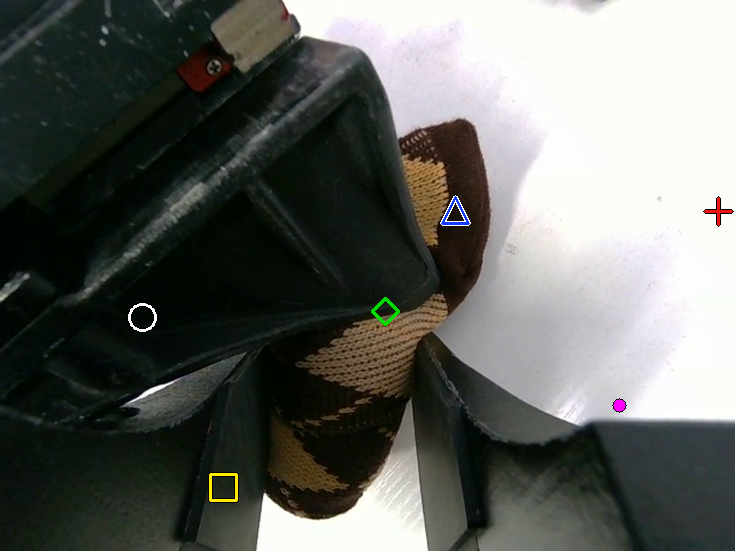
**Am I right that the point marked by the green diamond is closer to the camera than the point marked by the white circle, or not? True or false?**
false

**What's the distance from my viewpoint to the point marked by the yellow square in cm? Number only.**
8.5

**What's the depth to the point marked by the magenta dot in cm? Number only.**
13.5

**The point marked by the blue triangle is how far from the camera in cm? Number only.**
11.8

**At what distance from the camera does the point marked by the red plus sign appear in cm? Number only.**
12.8

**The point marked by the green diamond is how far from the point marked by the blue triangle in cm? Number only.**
3.3

